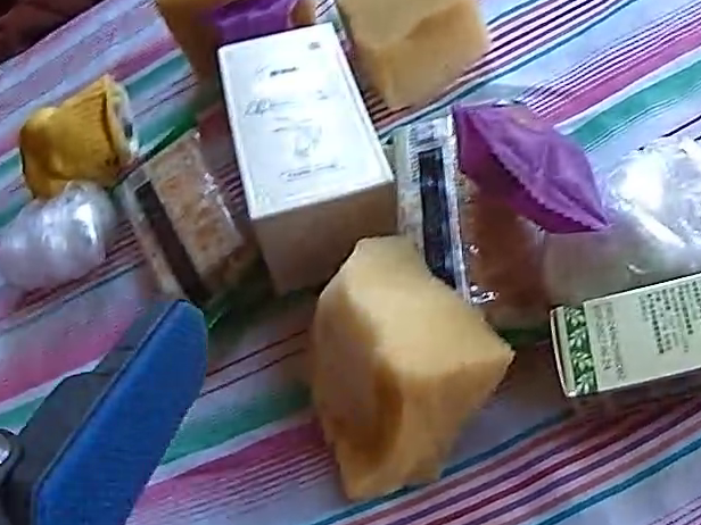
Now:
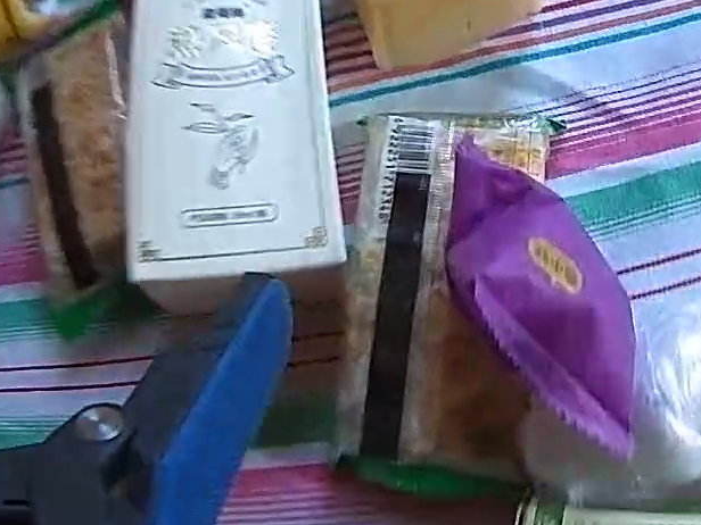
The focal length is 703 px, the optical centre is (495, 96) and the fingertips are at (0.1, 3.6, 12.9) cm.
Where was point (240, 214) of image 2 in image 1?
[319, 168]
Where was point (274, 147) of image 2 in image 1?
[334, 131]
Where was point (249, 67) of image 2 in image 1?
[308, 95]
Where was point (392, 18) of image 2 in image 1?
[394, 67]
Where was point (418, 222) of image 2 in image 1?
[439, 176]
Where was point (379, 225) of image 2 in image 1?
[413, 186]
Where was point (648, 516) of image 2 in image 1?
[645, 288]
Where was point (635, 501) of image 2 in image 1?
[634, 285]
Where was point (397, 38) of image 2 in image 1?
[400, 81]
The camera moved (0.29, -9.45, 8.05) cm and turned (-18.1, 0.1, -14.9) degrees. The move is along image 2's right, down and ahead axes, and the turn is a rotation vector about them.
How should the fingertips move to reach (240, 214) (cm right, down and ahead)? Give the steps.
Match in image 1: (319, 168)
Lens distortion: significant, but it mostly cancels in the depth
With the camera's turn undone = (319, 168) rotated by (18.1, -0.1, 14.9) degrees = (329, -104)
Disparity in y = -104 − 214 = -318 px
Pixels from centre = -104 − 96 = -200 px
Depth = (focal length × move down − pixels from centre × move ahead) ÷ disparity = (703 × (-9.45) − (-200) × 8.05) ÷ (-318) = (-6643.35 − (-1610)) ÷ (-318) = -5033.35 ÷ (-318) = 15.8 cm
Right of the camera ≈ -6.1 cm
Down from the camera ≈ 2.8 cm
Offset = (right, down, depth) − fingertips = (-6.1, 2.8, 15.8) − (0.1, 3.6, 12.9) = (-6.2, -0.8, 2.9) cm
Between the fingers? no
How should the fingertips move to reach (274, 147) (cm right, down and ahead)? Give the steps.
Match in image 1: (334, 131)
Lens distortion: small
With the camera's turn undone = (334, 131) rotated by (18.1, -0.1, 14.9) degrees = (352, -139)
Disparity in y = -139 − 147 = -286 px
Pixels from centre = -139 − 96 = -235 px
Depth = (focal length × move down − pixels from centre × move ahead) ÷ disparity = (703 × (-9.45) − (-235) × 8.05) ÷ (-286) = (-6643.35 − (-1891.75)) ÷ (-286) = -4751.6 ÷ (-286) = 16.6 cm
Right of the camera ≈ -5.4 cm
Down from the camera ≈ 1.3 cm
Offset = (right, down, depth) − fingertips = (-5.4, 1.3, 16.6) − (0.1, 3.6, 12.9) = (-5.5, -2.3, 3.7) cm
Between the fingers? no
